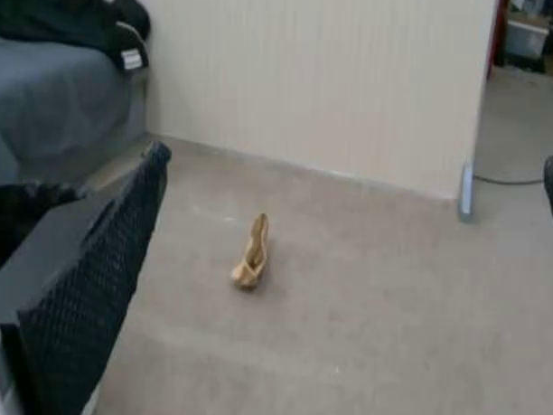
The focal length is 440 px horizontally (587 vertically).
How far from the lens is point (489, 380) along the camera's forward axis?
846mm

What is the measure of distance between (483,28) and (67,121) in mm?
1250

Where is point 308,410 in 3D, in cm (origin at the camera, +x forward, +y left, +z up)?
(77.9, -5.8, -26.3)

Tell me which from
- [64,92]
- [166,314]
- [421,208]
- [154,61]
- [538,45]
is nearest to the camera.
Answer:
[166,314]

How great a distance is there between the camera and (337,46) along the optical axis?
57.83 inches

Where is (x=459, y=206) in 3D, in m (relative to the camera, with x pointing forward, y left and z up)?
(1.422, -0.611, 0.001)

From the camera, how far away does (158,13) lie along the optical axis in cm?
160.2

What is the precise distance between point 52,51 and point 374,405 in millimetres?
1135

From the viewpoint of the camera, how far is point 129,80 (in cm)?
151.0

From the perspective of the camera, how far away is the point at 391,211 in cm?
139.5

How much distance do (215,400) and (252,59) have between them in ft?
3.289

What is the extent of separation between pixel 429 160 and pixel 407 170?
0.079m

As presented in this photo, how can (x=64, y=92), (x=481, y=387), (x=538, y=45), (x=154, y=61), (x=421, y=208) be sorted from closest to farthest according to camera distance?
1. (x=481, y=387)
2. (x=64, y=92)
3. (x=421, y=208)
4. (x=154, y=61)
5. (x=538, y=45)

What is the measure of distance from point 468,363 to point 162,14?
1314 millimetres

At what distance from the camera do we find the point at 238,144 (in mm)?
1663

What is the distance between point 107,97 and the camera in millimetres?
1404

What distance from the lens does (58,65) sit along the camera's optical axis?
1.236 metres

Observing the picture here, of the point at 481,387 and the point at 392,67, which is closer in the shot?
the point at 481,387

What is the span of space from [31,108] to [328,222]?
2.626 feet

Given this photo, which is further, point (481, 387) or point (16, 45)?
point (16, 45)

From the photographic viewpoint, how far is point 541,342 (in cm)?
93.8

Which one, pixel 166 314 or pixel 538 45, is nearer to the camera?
pixel 166 314

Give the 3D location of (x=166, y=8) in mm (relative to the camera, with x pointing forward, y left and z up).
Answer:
(1590, 385, 529)
